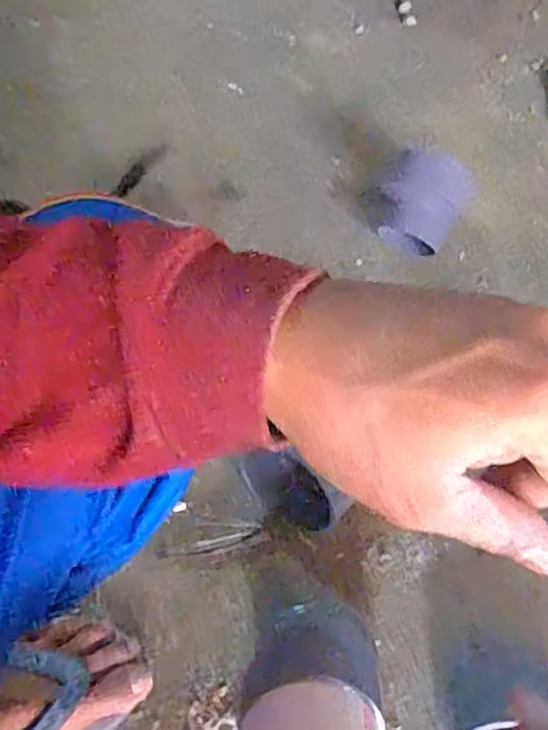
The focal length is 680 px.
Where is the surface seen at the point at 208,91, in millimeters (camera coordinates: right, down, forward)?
(-79, -349, 909)

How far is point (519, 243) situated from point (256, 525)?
1.340 ft

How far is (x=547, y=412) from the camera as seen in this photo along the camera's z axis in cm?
17.8

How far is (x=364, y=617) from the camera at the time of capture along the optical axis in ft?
1.834

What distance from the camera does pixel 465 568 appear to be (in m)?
0.561

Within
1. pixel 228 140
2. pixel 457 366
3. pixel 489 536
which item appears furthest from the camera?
pixel 228 140

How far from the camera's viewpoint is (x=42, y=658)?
1.747ft

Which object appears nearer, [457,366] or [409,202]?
[457,366]

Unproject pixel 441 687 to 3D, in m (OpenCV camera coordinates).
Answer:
(0.136, 0.262, 0.521)

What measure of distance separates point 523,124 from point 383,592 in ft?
1.917

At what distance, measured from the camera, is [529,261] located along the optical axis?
0.702 meters

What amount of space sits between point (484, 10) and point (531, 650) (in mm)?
805

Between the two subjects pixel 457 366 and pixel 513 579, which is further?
pixel 513 579

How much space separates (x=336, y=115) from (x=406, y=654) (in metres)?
0.647

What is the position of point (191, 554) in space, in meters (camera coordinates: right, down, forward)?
(-0.069, 0.166, 0.594)

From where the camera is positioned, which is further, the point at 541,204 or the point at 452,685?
the point at 541,204

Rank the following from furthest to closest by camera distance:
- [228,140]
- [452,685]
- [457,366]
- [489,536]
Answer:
[228,140], [452,685], [489,536], [457,366]

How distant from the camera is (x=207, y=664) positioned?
0.552 m

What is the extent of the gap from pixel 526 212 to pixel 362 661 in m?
0.504

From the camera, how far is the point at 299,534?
59.2 cm

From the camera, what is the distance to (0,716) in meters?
0.485

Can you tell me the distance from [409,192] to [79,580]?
1.749 feet

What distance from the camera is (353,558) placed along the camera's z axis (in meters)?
0.583
